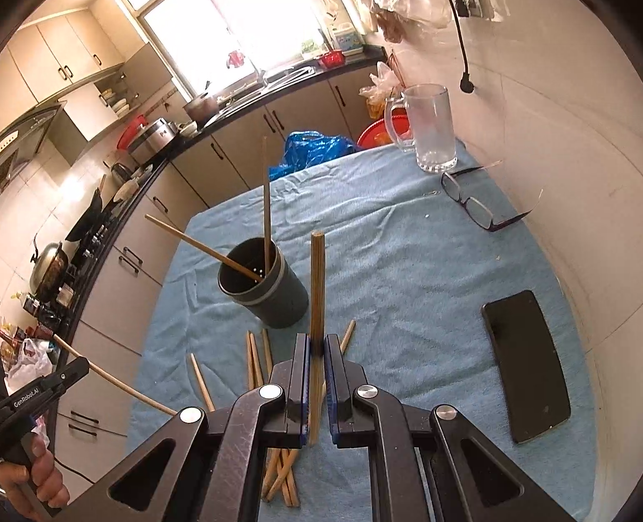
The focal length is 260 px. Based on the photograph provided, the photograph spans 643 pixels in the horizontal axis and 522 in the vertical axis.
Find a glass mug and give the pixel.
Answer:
(430, 128)

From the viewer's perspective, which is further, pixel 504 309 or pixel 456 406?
pixel 504 309

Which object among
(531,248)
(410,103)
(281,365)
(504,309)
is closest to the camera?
(281,365)

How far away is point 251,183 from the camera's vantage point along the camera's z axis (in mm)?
1567

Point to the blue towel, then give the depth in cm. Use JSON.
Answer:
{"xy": [401, 258], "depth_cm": 33.2}

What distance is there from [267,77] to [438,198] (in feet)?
5.411

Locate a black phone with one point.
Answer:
(526, 366)

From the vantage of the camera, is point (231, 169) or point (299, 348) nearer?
point (299, 348)

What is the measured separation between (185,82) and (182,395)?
2.105 m

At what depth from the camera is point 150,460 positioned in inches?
1.63

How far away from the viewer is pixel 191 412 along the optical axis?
6.1 cm

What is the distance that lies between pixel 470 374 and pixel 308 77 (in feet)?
4.560

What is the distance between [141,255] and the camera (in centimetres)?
103.9

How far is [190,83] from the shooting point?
1432 millimetres

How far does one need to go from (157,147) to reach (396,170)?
151.4 cm

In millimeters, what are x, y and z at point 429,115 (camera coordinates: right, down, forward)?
(173, -235, 336)

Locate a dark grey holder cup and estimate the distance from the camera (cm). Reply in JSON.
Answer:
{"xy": [276, 297], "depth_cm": 28.4}

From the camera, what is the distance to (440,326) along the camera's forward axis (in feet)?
0.844

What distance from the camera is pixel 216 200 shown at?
1651mm

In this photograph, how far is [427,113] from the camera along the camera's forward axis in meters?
0.335

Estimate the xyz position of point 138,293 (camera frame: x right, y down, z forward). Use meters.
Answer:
(-0.852, 0.143, 0.967)
